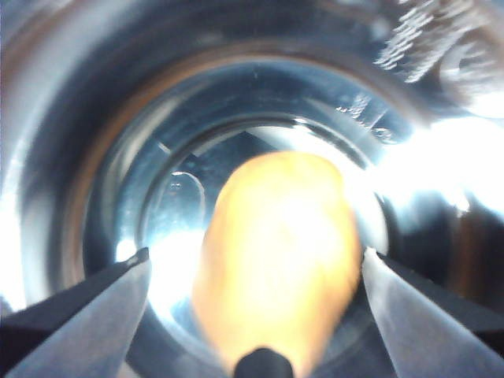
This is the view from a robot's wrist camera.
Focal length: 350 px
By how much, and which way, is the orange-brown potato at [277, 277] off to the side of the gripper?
right 0.6 cm
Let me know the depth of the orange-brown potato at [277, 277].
11.5 cm
